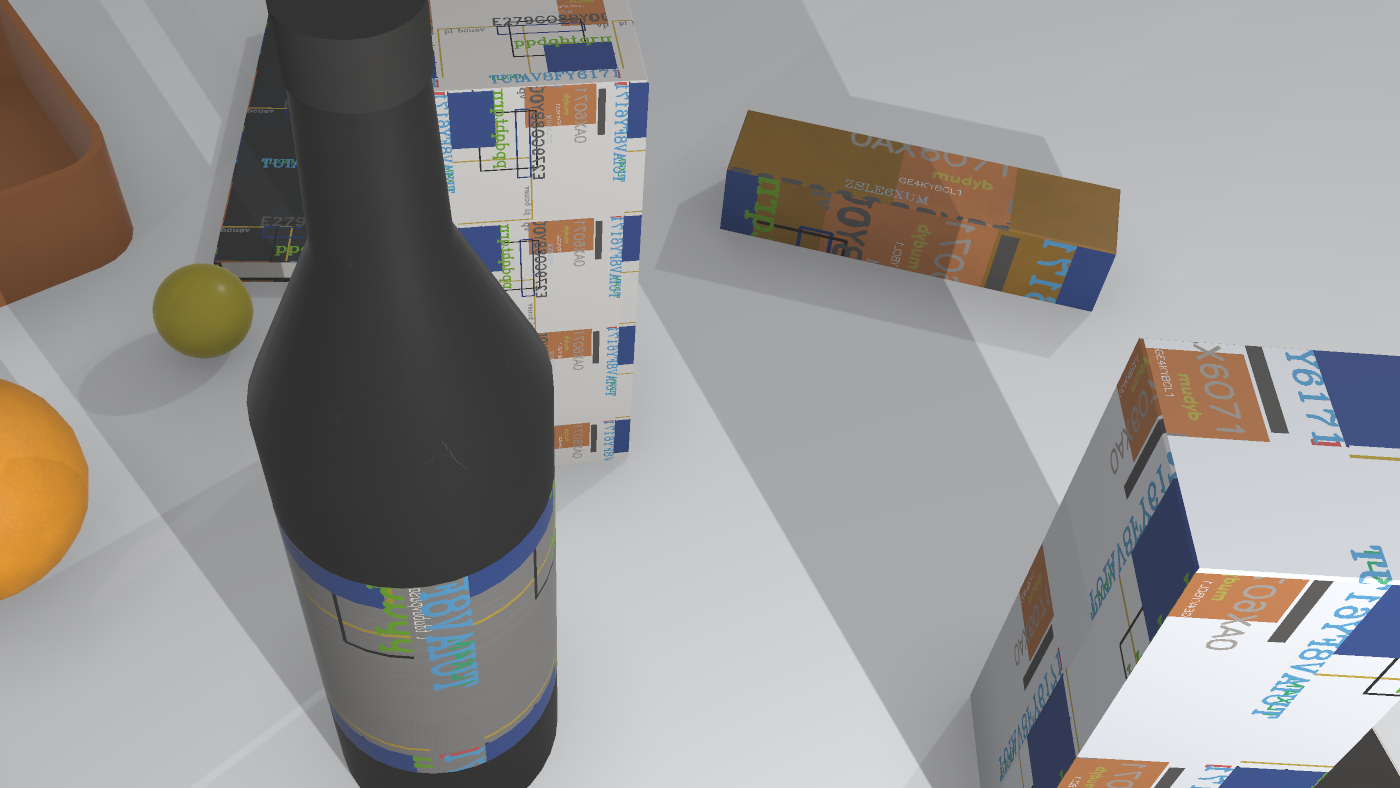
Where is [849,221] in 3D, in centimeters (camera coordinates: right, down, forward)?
(6.9, -8.0, 64.0)

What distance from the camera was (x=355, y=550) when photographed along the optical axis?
0.341m

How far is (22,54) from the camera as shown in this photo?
656mm

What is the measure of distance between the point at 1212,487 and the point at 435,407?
184mm

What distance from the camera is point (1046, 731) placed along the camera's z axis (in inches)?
16.45

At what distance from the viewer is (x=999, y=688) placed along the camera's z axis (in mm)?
473

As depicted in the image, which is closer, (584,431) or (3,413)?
(3,413)

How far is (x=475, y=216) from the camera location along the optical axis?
454mm

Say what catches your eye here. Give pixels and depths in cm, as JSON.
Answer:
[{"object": "bottle", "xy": [406, 427], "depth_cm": 31.7}]

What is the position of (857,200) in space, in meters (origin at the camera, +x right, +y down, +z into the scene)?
(0.072, -0.088, 0.630)

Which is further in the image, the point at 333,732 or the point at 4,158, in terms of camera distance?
the point at 4,158

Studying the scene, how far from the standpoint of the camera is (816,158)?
0.643 meters

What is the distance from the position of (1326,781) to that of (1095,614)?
17.8cm

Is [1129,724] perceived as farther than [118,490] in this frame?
No

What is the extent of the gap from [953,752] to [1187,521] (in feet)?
0.665

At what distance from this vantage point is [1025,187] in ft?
2.102

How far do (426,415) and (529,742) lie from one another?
0.579 ft

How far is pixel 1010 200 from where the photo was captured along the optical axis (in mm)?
634
